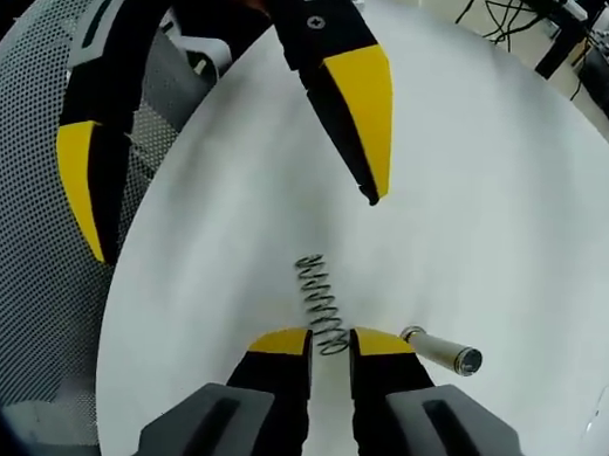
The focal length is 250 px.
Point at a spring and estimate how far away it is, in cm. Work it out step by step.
Position in the image: (332, 338)
Opposite edges: (306, 310), (334, 300)
Apparent size = sqrt((334 - 306)**2 + (310 - 300)**2) = 30 px
True size ~ 1.6 cm
Depth = focal length * true size / apparent size = 250 * 1.6 / 30 = 13.3 cm
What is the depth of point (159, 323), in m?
0.119
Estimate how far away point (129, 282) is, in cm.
12.4
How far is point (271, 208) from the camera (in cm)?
14.2
